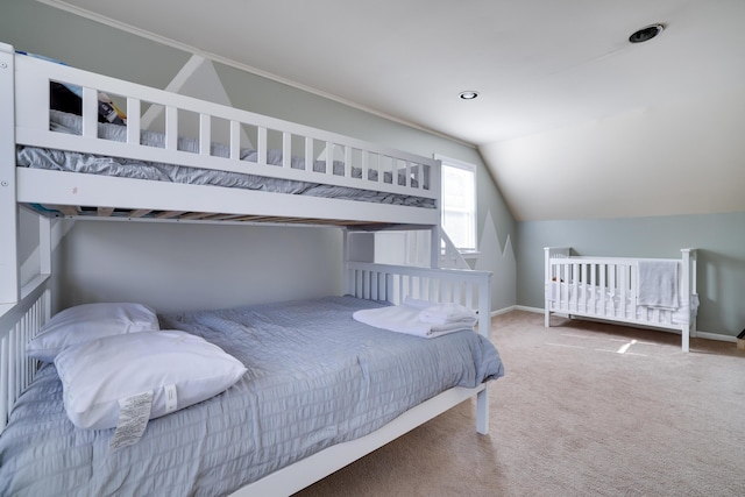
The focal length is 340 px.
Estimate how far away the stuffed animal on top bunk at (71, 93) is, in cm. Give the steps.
Edge pixels: (17, 50), (114, 124)
Physical span ≈ 44.2 cm
Apparent span = √((114 − 17)² + (124 − 50)²) = 122 px
Distance = focal length × physical span / apparent span = 340 × 44.2 / 122 = 123.2 cm
